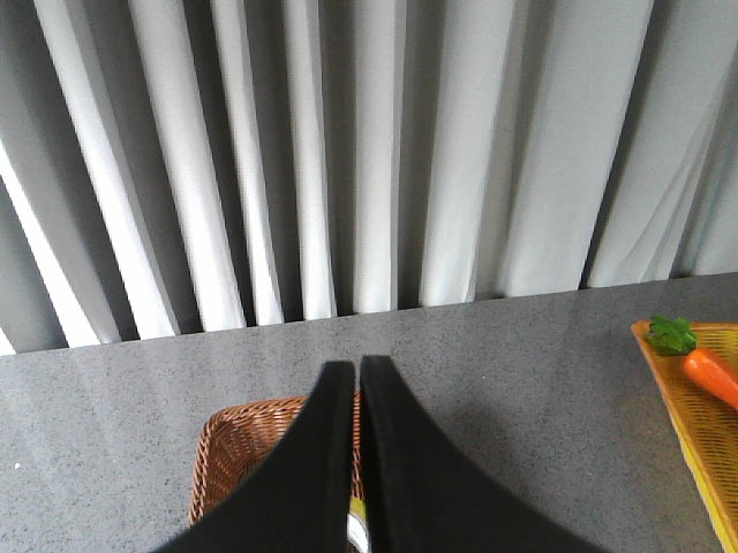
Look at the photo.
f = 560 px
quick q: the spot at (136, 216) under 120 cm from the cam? yes
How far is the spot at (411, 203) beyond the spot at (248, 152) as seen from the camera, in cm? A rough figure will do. 11 cm
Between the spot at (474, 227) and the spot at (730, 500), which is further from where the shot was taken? the spot at (474, 227)
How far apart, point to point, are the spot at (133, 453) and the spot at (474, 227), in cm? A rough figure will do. 52 cm
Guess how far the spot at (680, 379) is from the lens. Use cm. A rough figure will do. 70 cm
